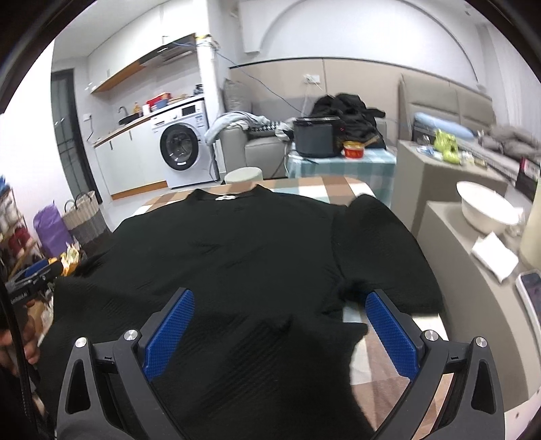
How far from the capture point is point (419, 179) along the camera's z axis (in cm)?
60.6

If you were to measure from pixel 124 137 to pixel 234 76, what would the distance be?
1.679 meters

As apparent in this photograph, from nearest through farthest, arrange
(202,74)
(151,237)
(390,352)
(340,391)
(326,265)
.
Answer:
(390,352) < (340,391) < (326,265) < (151,237) < (202,74)

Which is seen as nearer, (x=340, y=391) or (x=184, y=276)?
(x=340, y=391)

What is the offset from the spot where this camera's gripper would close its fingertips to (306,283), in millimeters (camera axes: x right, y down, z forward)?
(33, 30, 129)

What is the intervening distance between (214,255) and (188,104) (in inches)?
82.55

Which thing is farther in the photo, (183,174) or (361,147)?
(183,174)

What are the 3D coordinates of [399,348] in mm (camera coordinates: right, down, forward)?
(50, 49, 66)

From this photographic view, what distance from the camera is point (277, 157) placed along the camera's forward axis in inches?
68.62

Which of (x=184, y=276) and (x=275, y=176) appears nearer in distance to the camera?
(x=184, y=276)

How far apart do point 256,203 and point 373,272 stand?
295mm

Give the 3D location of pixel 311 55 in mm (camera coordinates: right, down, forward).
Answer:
(392, -2168, 1823)

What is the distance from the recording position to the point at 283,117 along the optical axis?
7.227 feet

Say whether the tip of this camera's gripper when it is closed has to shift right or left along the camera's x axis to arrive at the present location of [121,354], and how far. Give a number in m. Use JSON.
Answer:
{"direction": "left", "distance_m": 0.059}

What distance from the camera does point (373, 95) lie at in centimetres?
205.8

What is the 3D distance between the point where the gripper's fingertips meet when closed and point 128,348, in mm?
96

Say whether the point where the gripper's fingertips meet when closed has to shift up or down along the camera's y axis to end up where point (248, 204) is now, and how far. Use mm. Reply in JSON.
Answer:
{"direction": "up", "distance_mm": 99}

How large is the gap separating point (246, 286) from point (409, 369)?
0.232 m

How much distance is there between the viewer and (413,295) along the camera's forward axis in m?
0.206

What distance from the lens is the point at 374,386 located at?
0.146 meters

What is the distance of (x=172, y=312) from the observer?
0.271 feet

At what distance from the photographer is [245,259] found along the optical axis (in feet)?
1.012

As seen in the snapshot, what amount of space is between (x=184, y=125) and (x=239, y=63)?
3.691 feet

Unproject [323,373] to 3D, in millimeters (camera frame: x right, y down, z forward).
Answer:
(41, 130, 155)

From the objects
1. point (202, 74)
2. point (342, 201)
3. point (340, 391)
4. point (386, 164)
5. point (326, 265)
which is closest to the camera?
point (340, 391)

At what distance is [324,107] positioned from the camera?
198.2cm

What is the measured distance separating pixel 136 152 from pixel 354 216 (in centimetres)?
288.3
